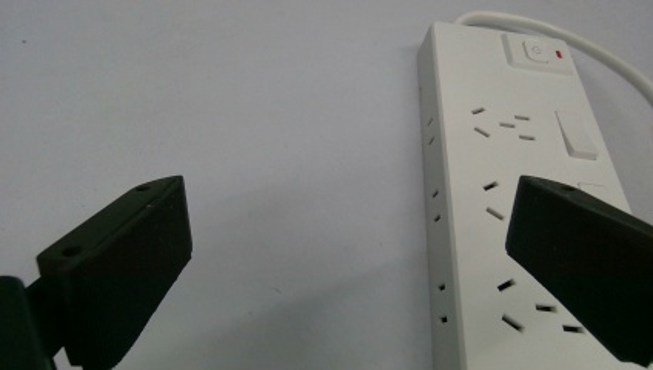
The real-world distance between the switch @ [576, 134] and the point at [456, 241] is approximately 93 mm.
In this photo, of the point at [545, 23] and the switch @ [576, 134], the more distant one is the point at [545, 23].
The distance of the point at [545, 23] from the point at [205, 213] is about 255 mm.
Comparing the point at [345, 17] with the point at [445, 168], the object at greater depth is the point at [345, 17].
